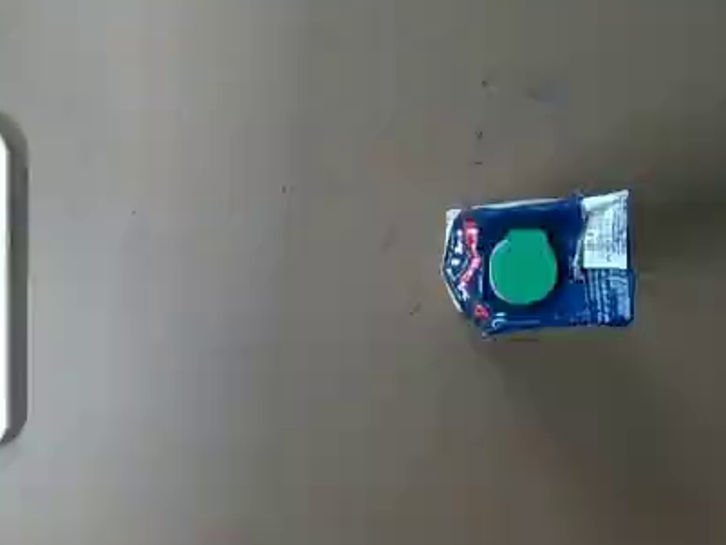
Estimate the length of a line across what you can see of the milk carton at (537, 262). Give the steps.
Physical size ≈ 6.1 cm
Endpoints: (532, 201), (543, 327)
Size in pixels = √((543 − 532)² + (327 − 201)²) = 126 px
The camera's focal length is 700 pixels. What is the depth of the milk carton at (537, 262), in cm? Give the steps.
Distance = focal length × physical size / size in pixels = 700 × 6.1 / 126 = 33.9 cm
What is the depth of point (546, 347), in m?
0.53
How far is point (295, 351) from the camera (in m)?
0.54
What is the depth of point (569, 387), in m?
0.54
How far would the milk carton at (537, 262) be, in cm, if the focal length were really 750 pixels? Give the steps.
Distance = focal length × physical size / size in pixels = 750 × 6.1 / 126 = 36.3 cm
